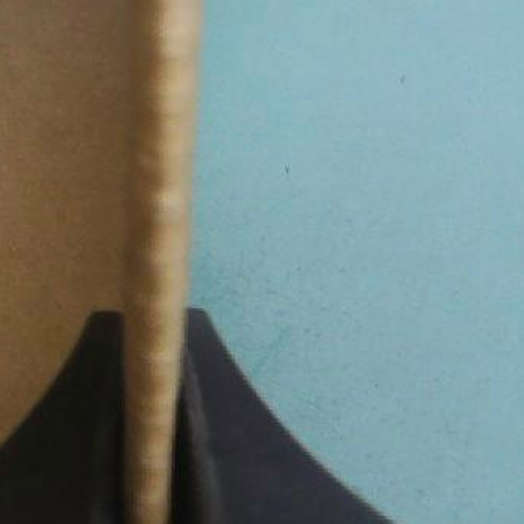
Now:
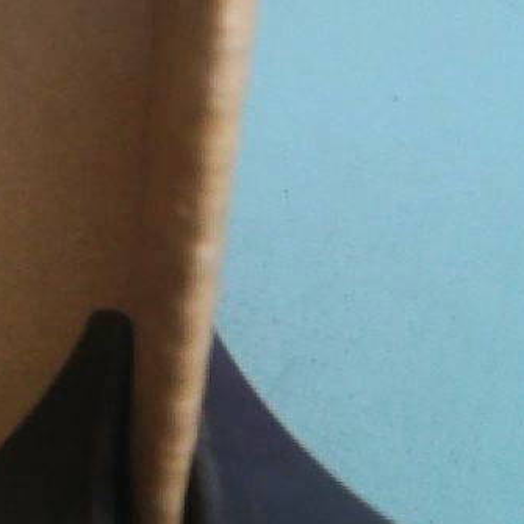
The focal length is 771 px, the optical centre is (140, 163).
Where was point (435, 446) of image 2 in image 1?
[429, 418]
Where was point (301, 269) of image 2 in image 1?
[297, 244]
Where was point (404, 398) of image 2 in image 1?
[398, 370]
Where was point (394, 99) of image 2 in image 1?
[398, 79]
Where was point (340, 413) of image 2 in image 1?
[332, 383]
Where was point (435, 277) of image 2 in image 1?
[435, 253]
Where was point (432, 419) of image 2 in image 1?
[427, 392]
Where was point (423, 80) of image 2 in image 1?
[428, 60]
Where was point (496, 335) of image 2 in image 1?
[497, 311]
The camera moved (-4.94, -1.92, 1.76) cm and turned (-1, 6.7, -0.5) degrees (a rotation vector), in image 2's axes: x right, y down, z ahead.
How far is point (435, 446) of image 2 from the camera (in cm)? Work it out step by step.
In image 1: (429, 418)
Lens distortion: small
With the camera's turn undone = (429, 418) rotated by (1, -6.7, 0.5) degrees = (327, 396)
Disparity in x = 327 - 435 = -108 px
Pixels from centre = 327 - 140 = 187 px
Depth = (focal length * move right - pixels from centre * move ahead) / disparity = (771 * (-4.94) - 187 * 1.76) / (-108) = (-3808.74 - 329.12) / (-108) = -4137.86 / (-108) = 38.3 cm
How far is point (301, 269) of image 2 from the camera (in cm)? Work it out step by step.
In image 1: (297, 244)
Lens distortion: small
With the camera's turn undone = (297, 244) rotated by (1, -6.7, 0.5) degrees = (204, 230)
Disparity in x = 204 - 301 = -97 px
Pixels from centre = 204 - 140 = 64 px
Depth = (focal length * move right - pixels from centre * move ahead) / disparity = (771 * (-4.94) - 64 * 1.76) / (-97) = (-3808.74 - 112.64) / (-97) = -3921.38 / (-97) = 40.4 cm
